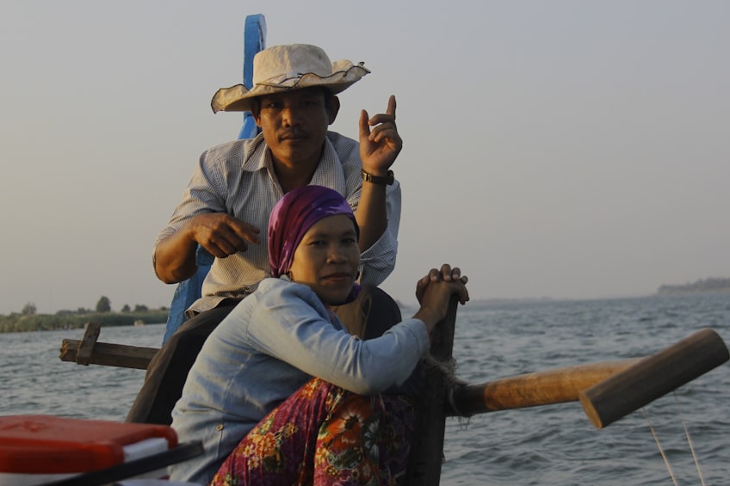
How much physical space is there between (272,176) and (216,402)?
4.00 ft

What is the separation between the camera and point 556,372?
7.60 feet

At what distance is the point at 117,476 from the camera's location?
1.40 m

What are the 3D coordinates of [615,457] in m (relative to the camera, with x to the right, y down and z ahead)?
(1.98, 1.70, 7.37)

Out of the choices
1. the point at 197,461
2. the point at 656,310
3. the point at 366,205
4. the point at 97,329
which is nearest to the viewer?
the point at 197,461

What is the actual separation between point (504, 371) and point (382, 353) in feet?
43.9

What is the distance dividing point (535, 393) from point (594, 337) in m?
23.6

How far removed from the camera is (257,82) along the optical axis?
125 inches

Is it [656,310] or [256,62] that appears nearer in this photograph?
[256,62]

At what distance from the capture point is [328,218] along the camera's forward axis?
7.72 ft

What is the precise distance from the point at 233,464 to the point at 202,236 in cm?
83

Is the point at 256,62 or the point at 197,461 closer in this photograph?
the point at 197,461

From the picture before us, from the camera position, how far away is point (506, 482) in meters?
6.59

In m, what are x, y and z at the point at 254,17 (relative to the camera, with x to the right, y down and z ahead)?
(-0.66, -1.34, 5.44)

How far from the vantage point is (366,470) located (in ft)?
6.92

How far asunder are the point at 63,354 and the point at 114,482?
139 inches

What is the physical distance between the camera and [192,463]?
229 cm

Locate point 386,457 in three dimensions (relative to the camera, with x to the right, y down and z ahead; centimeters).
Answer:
(6, 56, 244)

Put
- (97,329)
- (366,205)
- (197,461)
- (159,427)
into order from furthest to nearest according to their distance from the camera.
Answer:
(97,329)
(366,205)
(197,461)
(159,427)

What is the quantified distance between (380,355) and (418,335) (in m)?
0.19

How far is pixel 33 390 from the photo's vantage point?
14.1m

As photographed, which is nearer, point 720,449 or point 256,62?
point 256,62

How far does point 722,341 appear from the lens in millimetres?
2002
